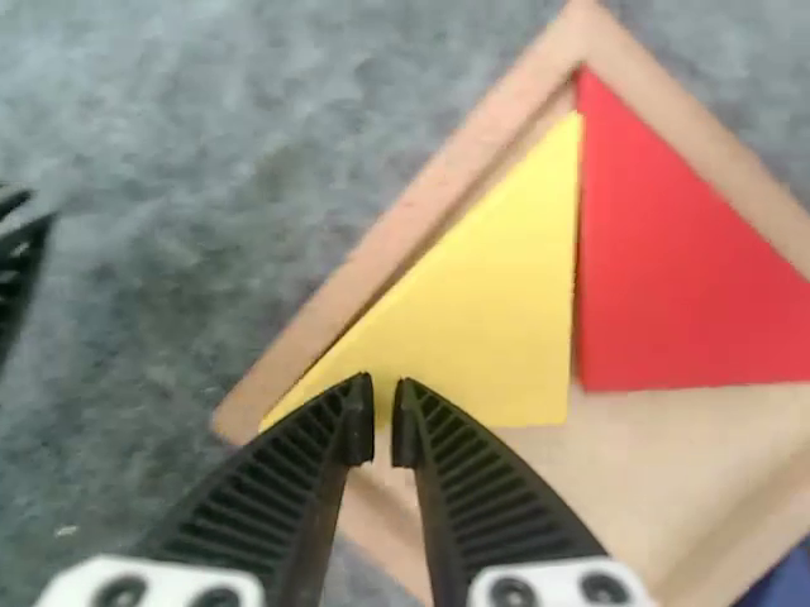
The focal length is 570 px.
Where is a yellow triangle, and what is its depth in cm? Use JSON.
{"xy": [481, 305], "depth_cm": 12.8}
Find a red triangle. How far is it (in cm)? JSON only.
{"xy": [671, 253], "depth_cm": 12.9}
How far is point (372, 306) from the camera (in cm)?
13.5
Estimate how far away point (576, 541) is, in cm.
8.3
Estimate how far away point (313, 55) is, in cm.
13.3
